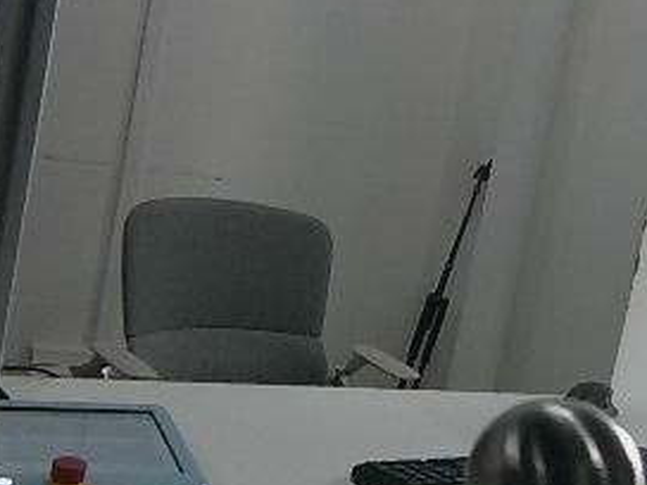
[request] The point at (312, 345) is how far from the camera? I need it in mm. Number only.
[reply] 2300
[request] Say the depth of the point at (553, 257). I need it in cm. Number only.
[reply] 262.0
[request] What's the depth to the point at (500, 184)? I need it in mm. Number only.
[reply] 2686
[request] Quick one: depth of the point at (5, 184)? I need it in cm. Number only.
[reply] 59.4
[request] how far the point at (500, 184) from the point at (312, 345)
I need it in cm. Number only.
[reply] 69.3
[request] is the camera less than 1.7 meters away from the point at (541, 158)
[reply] no
